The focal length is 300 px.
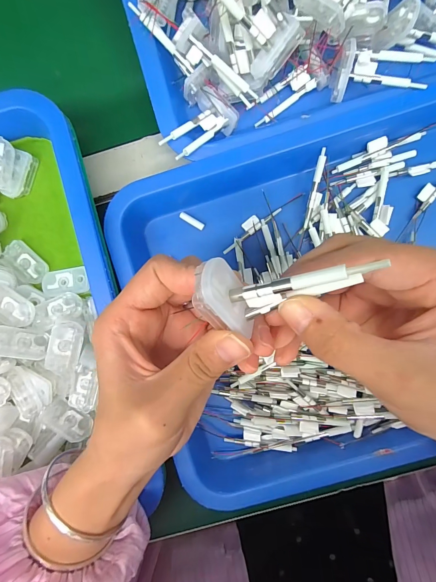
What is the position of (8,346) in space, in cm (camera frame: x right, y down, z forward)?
(-14.7, 3.9, 21.4)

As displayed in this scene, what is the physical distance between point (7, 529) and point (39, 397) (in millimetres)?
76

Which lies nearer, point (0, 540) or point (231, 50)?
point (0, 540)

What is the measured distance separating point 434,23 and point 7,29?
657 mm

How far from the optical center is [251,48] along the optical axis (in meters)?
0.207

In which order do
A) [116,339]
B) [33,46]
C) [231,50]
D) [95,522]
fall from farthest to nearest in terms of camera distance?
[33,46] > [231,50] > [95,522] > [116,339]

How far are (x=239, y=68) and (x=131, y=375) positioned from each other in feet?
0.723

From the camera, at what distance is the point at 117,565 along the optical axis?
0.599 feet

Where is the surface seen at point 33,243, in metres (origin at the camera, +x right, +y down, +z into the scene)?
(-0.152, -0.039, 0.251)

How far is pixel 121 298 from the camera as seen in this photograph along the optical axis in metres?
0.143

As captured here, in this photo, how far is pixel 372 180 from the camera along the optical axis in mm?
247

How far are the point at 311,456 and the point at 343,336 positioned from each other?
179mm

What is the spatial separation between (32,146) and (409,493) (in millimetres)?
412

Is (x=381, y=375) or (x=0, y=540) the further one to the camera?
(x=0, y=540)

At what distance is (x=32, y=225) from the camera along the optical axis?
25.1 centimetres

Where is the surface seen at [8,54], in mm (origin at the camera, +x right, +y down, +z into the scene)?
(-384, -433, 558)

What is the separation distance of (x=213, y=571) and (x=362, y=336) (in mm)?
235

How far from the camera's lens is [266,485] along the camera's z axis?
9.39 inches

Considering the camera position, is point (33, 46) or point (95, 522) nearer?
point (95, 522)

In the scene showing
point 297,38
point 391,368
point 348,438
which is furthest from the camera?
point 348,438

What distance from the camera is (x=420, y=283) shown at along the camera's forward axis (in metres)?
0.115

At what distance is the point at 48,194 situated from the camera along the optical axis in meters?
0.249

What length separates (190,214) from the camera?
25.7 cm
